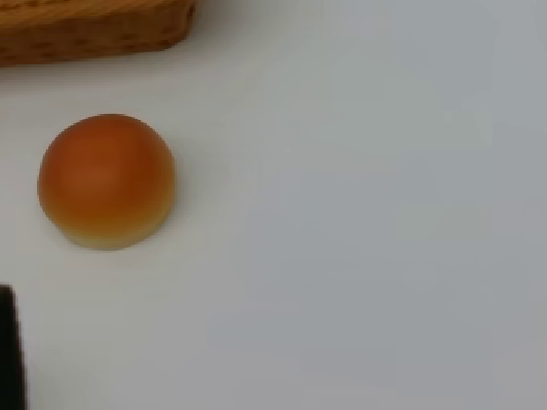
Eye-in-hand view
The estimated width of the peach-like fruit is 0.065 m.
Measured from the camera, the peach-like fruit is 0.422 m away.
